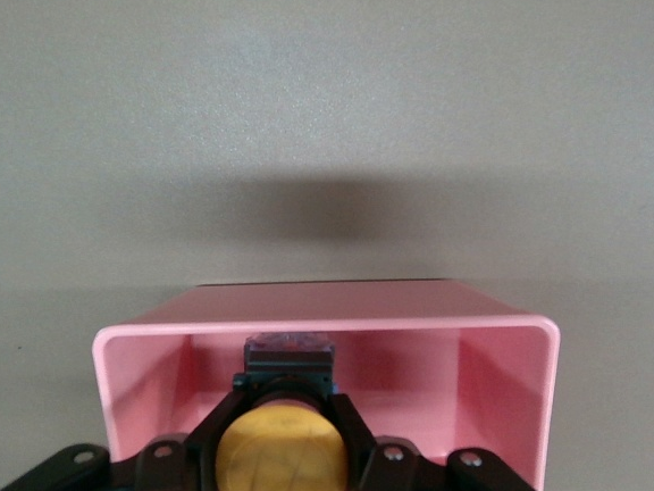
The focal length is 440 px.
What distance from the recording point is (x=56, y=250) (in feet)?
0.655

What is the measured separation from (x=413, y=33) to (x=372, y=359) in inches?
5.78

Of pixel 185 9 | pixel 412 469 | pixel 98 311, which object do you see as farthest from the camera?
pixel 98 311

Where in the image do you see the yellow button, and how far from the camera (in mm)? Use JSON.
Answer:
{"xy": [283, 466], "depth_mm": 121}

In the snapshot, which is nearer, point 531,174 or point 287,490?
point 287,490

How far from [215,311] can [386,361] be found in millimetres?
97

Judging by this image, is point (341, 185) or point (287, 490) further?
point (341, 185)

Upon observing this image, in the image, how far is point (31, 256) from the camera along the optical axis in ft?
0.655

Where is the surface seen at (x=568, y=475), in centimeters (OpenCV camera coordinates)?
(12.7, 12.1, 22.8)

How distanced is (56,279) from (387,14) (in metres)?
0.190

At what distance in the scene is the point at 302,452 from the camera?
0.121 m

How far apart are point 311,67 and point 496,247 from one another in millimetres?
115

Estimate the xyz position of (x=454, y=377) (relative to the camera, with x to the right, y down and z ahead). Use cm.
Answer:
(6.3, 6.5, 21.4)

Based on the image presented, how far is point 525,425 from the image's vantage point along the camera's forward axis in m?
0.151

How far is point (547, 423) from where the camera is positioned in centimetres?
14.0

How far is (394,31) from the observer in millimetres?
186

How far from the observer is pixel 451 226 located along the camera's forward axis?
0.202 m

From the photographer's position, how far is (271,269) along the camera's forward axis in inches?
8.01
